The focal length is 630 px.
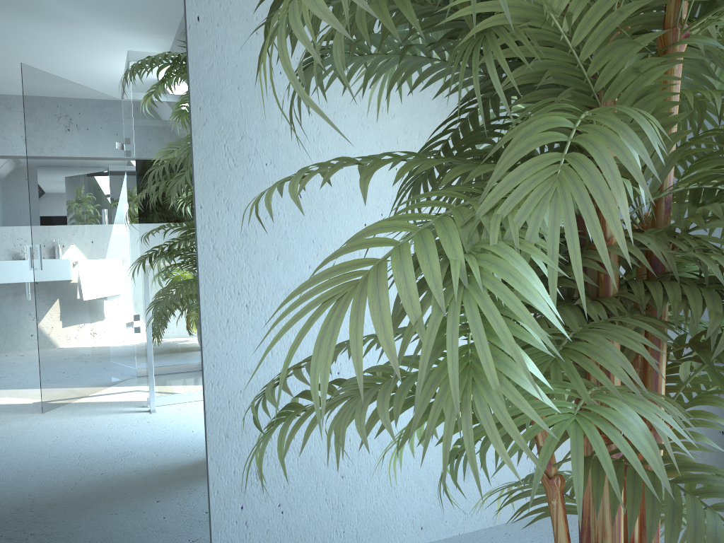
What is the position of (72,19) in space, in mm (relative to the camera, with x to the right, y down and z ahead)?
(-709, -617, 1535)

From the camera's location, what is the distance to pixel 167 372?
5.40 feet

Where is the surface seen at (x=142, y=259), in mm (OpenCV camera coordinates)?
(-565, -32, 1615)

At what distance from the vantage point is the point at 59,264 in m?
1.54

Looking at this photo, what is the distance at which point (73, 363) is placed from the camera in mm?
1557

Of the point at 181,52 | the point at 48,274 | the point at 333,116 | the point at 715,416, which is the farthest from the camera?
the point at 333,116

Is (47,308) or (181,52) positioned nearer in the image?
(47,308)

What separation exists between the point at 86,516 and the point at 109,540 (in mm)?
88

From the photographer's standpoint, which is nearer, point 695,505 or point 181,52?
point 695,505

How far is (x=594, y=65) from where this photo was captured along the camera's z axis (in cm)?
70

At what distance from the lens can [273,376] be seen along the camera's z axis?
5.72 feet

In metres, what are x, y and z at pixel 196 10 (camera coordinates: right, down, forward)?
(-0.43, -0.68, 1.63)

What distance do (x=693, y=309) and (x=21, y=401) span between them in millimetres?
1473

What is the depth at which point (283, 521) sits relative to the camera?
5.79ft

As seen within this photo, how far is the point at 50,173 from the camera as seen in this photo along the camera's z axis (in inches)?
60.1

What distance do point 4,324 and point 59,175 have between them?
38 cm

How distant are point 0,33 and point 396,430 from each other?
4.84ft

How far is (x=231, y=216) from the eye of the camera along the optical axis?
1686 millimetres

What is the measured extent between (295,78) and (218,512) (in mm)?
1498

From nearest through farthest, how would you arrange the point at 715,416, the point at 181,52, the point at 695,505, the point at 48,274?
1. the point at 695,505
2. the point at 715,416
3. the point at 48,274
4. the point at 181,52

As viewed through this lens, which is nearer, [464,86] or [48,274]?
[464,86]

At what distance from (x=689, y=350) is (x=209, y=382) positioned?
1.80m

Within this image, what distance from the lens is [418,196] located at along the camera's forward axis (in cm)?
64
